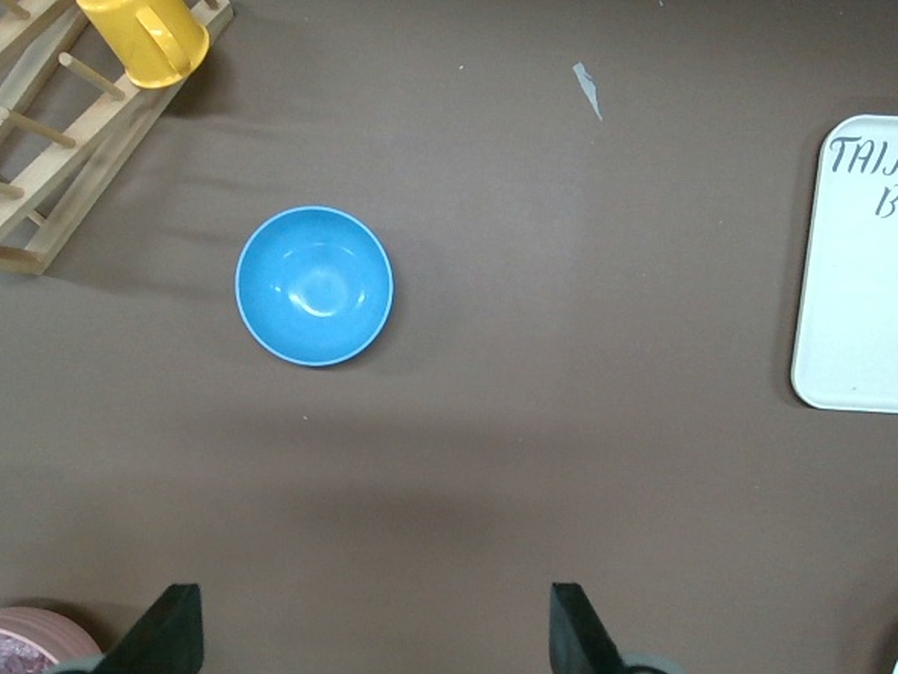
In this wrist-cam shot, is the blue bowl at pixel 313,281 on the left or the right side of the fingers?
Left
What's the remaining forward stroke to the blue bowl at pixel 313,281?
~38.7 cm
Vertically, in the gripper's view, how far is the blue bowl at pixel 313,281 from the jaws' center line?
11.2 cm up
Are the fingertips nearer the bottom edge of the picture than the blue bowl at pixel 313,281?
Yes
